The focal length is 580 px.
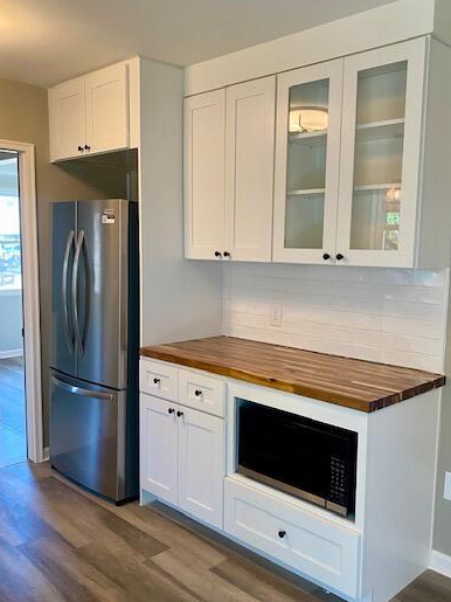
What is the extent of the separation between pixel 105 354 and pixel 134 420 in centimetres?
42

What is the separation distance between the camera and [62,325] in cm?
356

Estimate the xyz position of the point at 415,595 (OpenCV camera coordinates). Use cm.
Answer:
(84, 130, 249)

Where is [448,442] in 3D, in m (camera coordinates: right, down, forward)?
(1.02, 0.65, 2.61)

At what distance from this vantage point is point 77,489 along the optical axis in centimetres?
354

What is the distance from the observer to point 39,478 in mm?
3701

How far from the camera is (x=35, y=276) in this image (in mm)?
3844

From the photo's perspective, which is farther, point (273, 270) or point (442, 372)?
point (273, 270)

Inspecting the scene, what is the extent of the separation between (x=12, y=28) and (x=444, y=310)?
2.40 metres

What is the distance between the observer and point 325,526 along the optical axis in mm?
2349

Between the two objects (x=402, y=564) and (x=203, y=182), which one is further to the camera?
(x=203, y=182)

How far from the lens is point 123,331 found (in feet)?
10.5

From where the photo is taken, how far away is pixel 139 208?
10.4 feet

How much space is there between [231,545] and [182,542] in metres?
0.25

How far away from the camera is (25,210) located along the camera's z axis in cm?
380

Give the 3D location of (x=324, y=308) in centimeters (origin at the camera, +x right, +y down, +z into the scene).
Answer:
(53, 4, 309)

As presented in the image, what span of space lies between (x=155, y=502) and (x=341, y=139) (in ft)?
7.37

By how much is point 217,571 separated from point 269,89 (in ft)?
7.67

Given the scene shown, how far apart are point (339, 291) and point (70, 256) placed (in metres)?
1.59

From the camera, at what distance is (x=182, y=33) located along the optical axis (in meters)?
2.78

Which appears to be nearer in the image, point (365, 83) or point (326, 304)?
point (365, 83)
